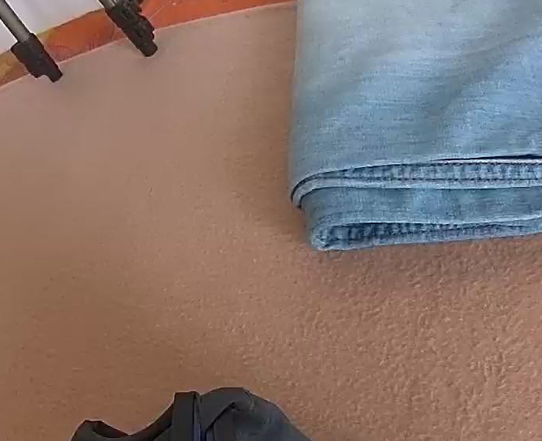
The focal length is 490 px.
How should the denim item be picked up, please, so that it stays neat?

Support it from underneath, keeping the layers together.

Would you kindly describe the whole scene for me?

A light blue denim item rests on a brownish, textured surface at the upper right. Two thin metallic legs with dark ends are at the upper left, near an orange strip, and a dark shape is partly visible along the bottom edge.

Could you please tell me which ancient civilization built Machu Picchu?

Machu Picchu was built by the Inca civilization.

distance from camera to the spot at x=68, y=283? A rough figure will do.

The spot at x=68, y=283 sits about 11 in away.

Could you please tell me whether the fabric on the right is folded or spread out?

It is folded.

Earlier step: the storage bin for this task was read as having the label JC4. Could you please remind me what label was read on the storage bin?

The label on the storage bin was read as JC4.

